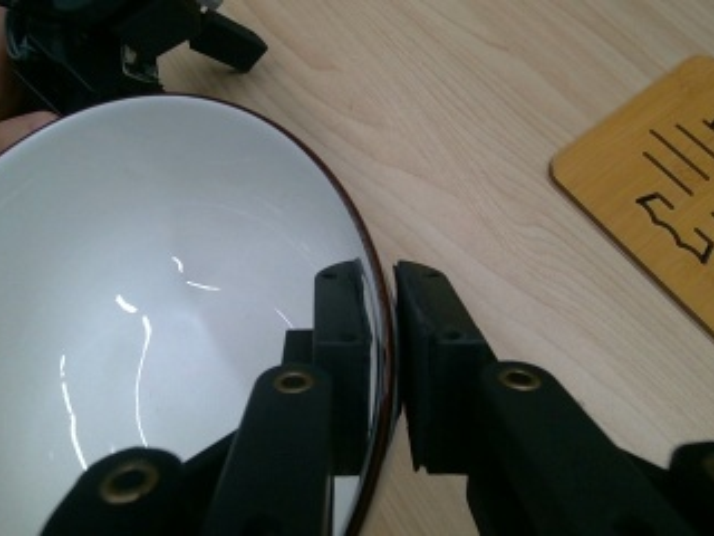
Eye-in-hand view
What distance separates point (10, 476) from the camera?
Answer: 144 mm
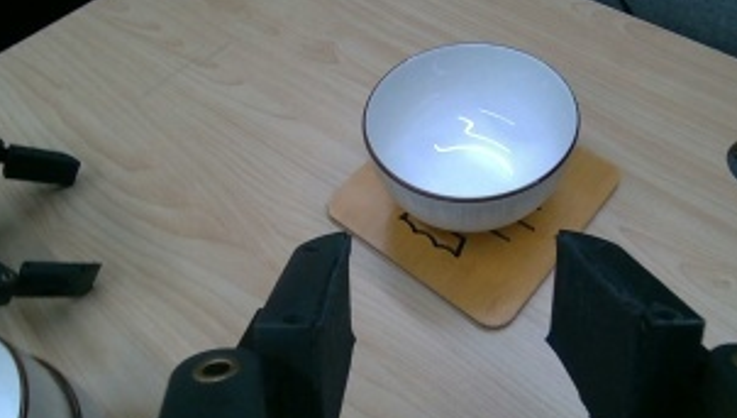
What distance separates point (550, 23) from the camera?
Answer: 428 mm
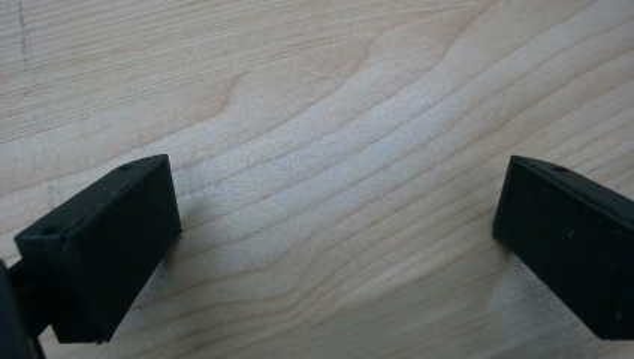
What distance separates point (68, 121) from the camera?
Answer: 106 mm
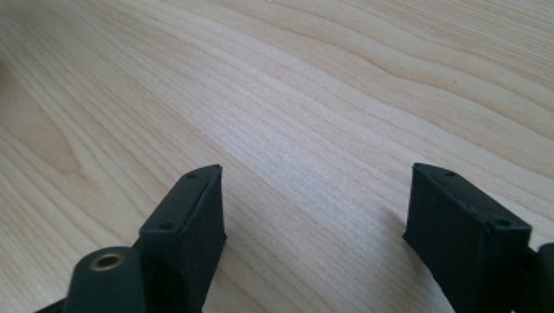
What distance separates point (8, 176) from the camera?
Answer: 123 mm
